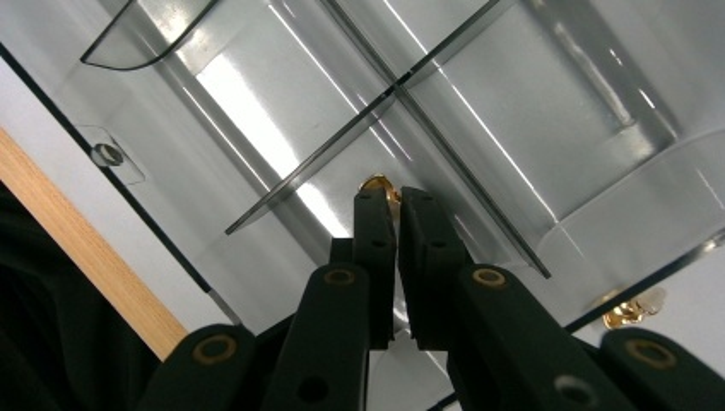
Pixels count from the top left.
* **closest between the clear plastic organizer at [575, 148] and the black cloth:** The clear plastic organizer
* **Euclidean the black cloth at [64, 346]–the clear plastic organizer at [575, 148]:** 25 centimetres
